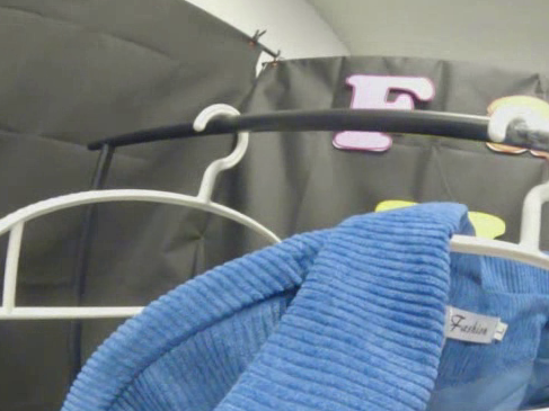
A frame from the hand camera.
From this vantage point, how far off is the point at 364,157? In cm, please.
Maybe 102.7 cm.
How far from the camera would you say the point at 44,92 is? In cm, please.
It's about 78.4 cm away.
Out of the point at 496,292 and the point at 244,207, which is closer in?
The point at 496,292, I think.
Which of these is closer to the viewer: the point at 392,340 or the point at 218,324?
The point at 392,340 is in front.
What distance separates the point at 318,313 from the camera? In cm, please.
About 10.6 cm from the camera.
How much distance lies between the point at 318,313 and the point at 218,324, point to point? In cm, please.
Roughly 4.2 cm.
